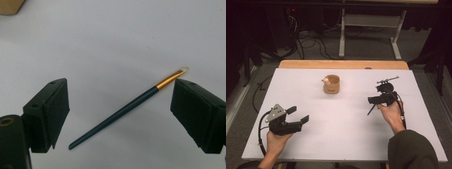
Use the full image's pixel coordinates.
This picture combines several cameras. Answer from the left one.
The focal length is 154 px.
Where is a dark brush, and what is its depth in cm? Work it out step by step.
Pixel: (128, 107)
Opposite edges: (68, 147), (187, 67)
Size in the image = √((187 − 68)² + (147 − 67)²) = 143 px
Real size ≈ 15.5 cm
Depth = focal length × real size / size in the image = 154 × 15.5 / 143 = 16.7 cm
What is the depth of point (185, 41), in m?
0.184
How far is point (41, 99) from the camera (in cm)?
7.0
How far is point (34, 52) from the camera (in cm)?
18.8
